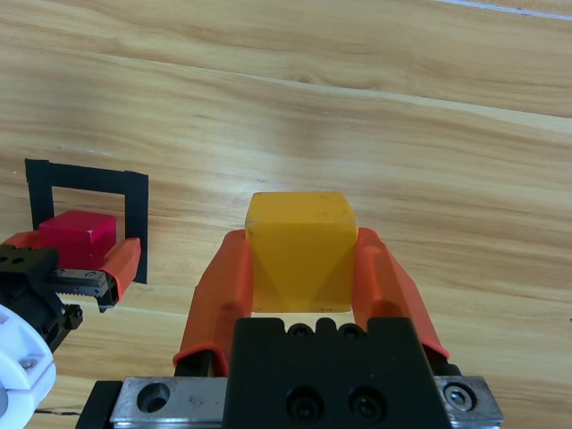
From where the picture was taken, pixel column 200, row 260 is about 31.3cm away.
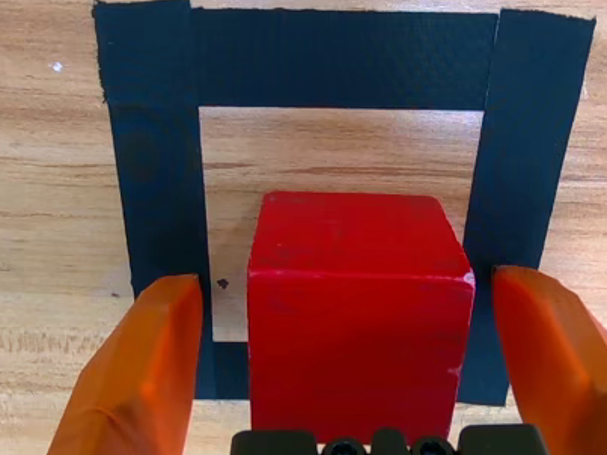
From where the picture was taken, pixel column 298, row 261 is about 10.7cm away.
